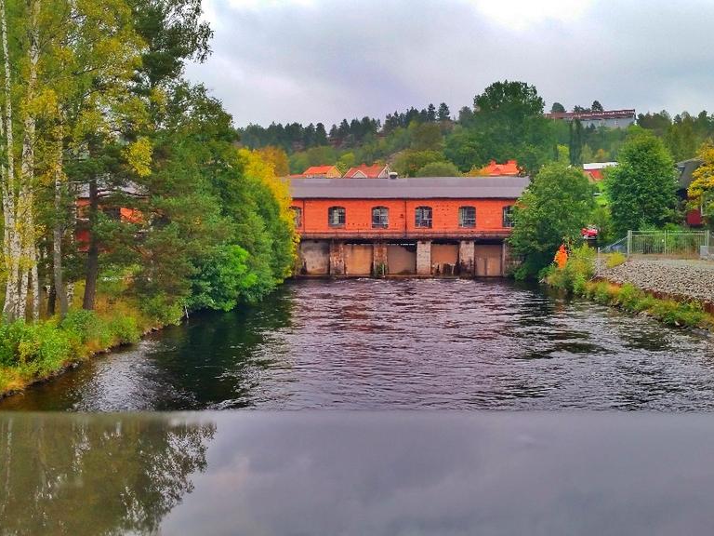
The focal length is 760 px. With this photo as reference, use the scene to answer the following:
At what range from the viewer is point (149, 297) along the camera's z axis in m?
26.4

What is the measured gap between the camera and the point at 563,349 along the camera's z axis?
2171 centimetres

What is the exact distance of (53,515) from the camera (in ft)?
19.3

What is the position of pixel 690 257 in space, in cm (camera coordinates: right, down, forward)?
(1824, -59, 4079)

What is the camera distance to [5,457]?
6.92m

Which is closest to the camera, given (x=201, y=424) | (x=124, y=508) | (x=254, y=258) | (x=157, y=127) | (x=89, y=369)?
(x=124, y=508)

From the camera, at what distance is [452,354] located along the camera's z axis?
2117 centimetres

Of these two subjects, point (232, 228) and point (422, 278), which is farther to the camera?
point (422, 278)

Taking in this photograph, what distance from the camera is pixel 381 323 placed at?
28.3 metres

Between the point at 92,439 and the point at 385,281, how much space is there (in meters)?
45.0

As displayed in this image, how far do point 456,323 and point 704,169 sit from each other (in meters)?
27.3

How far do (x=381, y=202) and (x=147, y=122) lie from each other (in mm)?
37224

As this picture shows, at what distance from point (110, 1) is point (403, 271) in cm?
4188

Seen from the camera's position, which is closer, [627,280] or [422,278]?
[627,280]

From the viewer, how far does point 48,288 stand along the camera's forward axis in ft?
79.9

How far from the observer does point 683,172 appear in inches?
2156

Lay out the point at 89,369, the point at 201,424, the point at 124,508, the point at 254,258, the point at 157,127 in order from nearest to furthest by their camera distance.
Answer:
the point at 124,508
the point at 201,424
the point at 89,369
the point at 157,127
the point at 254,258

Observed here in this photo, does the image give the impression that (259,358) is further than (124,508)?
Yes

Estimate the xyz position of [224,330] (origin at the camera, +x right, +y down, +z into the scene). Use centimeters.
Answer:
(-456, 217, 2653)

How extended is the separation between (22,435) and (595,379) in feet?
43.4

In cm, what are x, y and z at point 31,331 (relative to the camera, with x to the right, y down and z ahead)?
(-721, 141, 1724)

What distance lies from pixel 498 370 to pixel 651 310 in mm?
13383

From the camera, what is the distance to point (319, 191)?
2293 inches
